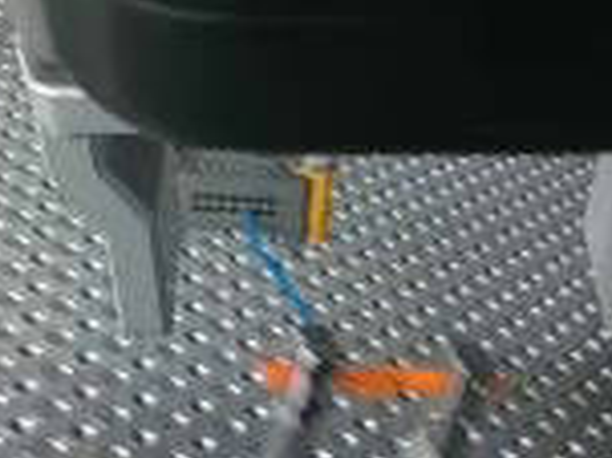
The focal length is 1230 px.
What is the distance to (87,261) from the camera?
0.488 meters

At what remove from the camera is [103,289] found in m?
0.471

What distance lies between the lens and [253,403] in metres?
0.435

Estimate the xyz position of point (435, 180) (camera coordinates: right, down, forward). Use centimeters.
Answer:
(6.6, -2.5, 62.5)

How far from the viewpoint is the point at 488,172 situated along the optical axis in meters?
0.645

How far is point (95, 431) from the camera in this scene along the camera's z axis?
0.405 m

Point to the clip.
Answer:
(366, 383)

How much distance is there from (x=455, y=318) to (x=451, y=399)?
330 mm

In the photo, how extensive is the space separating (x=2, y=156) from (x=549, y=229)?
10.37 inches

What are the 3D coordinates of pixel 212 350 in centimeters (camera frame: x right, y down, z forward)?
(-3.5, 4.5, 45.5)

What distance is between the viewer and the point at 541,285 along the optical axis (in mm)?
556

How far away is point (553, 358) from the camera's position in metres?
0.504

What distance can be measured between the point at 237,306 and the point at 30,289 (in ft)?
0.263

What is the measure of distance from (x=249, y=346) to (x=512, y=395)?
104mm

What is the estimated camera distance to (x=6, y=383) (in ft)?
1.351
